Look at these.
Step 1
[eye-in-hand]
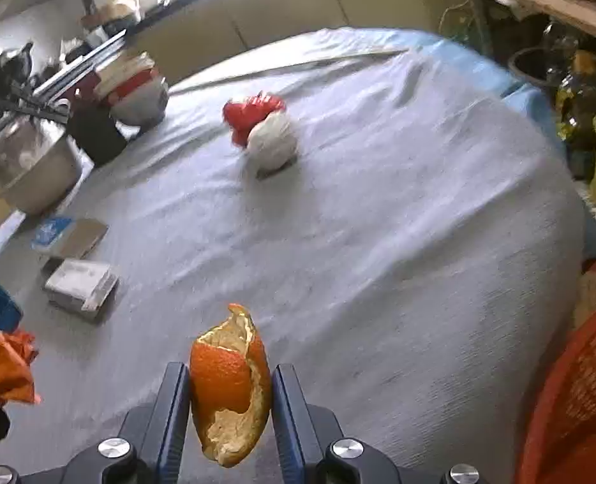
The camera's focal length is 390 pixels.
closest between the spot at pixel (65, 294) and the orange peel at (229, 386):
orange peel at (229, 386)
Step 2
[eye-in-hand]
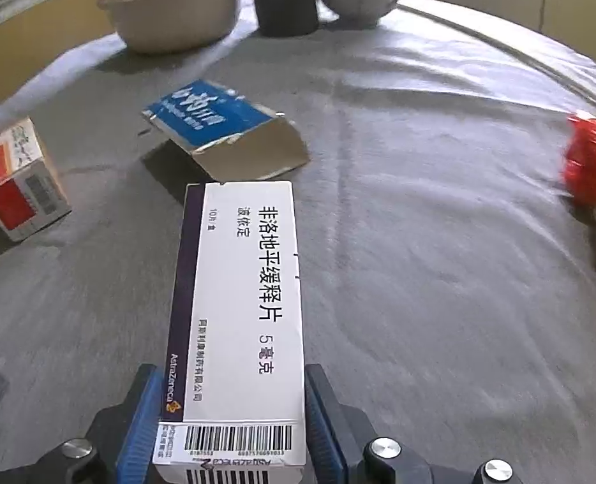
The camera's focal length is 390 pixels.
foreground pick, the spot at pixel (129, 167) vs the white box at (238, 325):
white box at (238, 325)
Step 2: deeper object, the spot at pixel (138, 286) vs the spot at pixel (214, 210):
spot at pixel (138, 286)
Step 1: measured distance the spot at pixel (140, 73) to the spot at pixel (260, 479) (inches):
23.8
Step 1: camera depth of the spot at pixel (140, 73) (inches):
22.0
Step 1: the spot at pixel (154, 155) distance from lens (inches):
19.7
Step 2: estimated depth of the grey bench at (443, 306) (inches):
6.6
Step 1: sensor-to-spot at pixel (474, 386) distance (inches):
5.9
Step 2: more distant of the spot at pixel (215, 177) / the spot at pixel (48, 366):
spot at pixel (215, 177)
